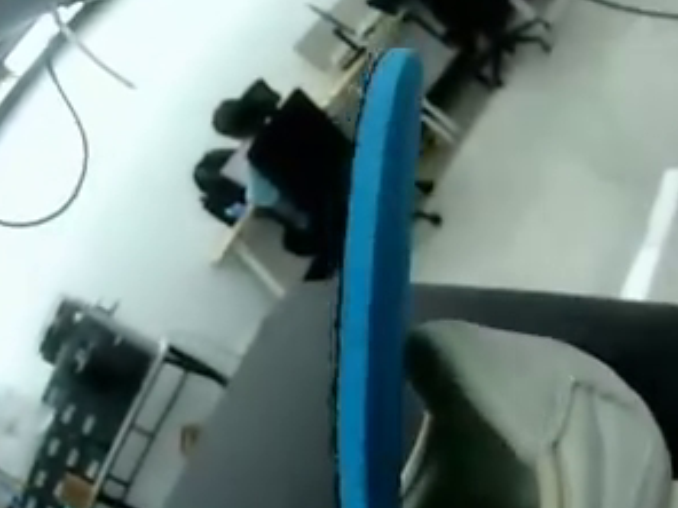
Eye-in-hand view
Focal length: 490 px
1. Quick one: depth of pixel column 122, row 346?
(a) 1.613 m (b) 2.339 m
b
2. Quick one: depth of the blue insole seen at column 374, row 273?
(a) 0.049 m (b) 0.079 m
b
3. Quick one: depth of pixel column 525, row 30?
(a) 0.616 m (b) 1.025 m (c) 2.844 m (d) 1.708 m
c
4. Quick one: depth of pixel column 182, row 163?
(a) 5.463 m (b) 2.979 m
b
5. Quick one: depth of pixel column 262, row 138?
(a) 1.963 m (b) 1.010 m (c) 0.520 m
a
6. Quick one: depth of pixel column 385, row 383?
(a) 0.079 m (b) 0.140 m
a
